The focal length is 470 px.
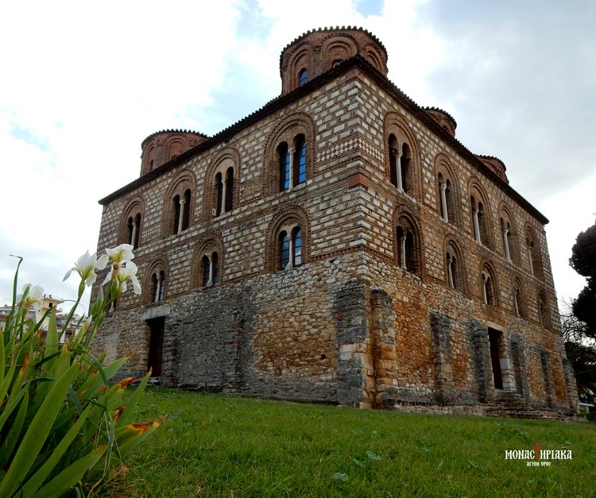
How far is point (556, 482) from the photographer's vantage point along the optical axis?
4.23 m

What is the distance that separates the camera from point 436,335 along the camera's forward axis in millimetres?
13344

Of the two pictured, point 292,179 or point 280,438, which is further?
point 292,179

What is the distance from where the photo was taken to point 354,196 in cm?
1227

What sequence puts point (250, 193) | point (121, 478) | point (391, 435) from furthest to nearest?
point (250, 193)
point (391, 435)
point (121, 478)

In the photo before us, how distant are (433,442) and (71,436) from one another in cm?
467

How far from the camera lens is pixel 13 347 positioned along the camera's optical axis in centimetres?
262

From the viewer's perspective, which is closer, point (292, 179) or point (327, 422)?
point (327, 422)

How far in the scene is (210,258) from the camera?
16.0m

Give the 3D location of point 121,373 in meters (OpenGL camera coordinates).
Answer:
(-6.60, -4.68, -17.55)

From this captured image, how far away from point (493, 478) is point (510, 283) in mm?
16886

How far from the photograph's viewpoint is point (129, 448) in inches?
101

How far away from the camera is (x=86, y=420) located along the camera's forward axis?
2.48 meters

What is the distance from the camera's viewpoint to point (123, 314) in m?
18.7

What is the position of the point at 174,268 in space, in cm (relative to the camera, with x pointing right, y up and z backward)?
(-455, -73, -1722)

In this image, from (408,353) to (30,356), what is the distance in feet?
35.9

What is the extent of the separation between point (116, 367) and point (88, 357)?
21 cm

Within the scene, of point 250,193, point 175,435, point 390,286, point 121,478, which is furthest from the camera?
point 250,193

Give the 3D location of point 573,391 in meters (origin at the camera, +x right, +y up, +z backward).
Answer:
(12.70, -6.56, -21.58)

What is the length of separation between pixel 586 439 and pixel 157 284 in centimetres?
1447

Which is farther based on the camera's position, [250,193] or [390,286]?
[250,193]

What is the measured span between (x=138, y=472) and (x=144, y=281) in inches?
621

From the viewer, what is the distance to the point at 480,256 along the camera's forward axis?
17.6 metres
